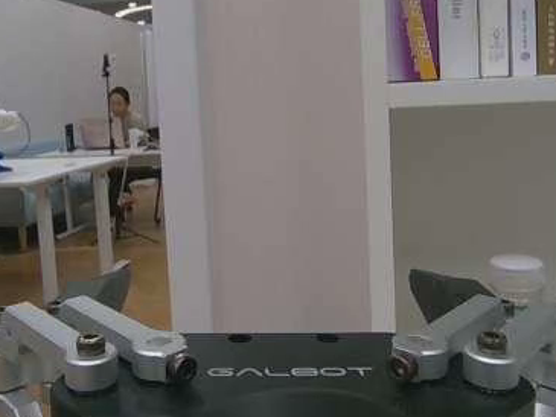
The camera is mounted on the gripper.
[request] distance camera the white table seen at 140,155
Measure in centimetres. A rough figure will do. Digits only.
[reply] 401
